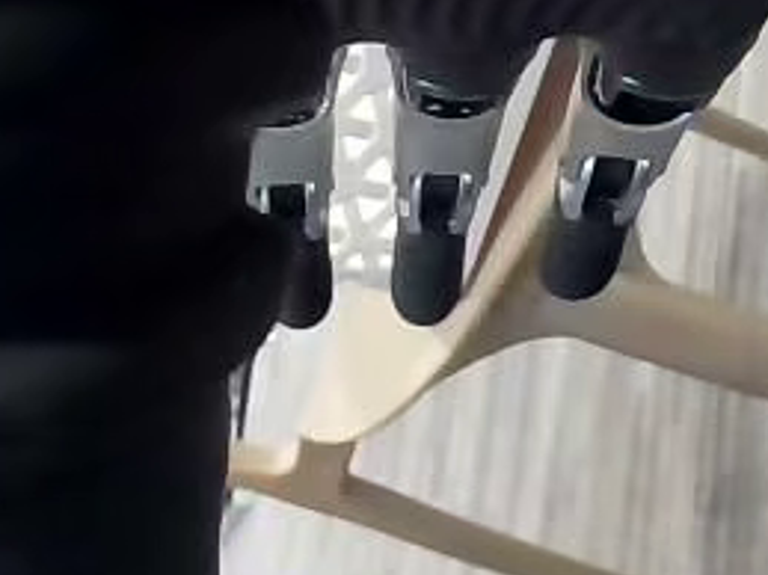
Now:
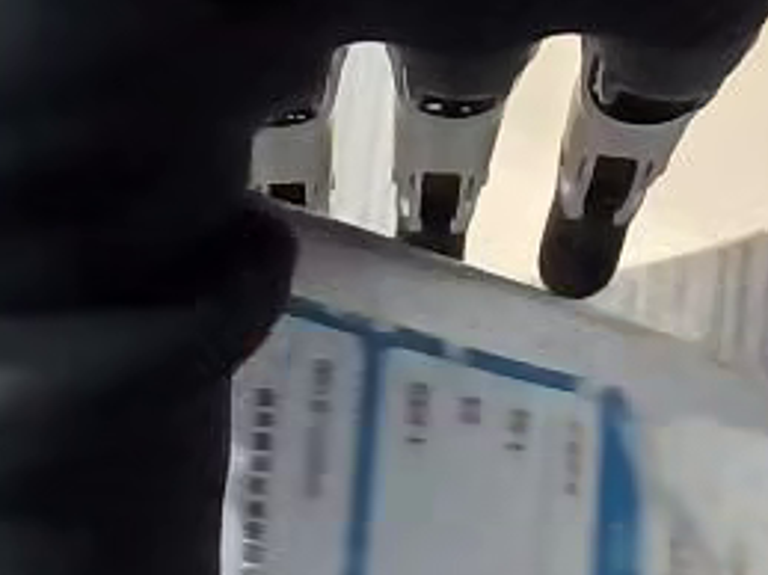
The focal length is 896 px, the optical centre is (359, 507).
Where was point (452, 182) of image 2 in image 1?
on the gripper
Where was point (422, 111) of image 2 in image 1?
on the gripper
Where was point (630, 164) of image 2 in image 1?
on the gripper
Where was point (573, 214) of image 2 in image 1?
on the gripper
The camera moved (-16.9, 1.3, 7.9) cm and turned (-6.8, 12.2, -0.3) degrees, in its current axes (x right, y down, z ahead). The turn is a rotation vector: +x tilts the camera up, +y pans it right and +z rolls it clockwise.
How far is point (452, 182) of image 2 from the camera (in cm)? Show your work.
In image 1: it moves with the camera, so can't triangulate
Estimated depth ≈ 14.7 cm
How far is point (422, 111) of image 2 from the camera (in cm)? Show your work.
In image 1: it moves with the camera, so can't triangulate
Estimated depth ≈ 13.4 cm
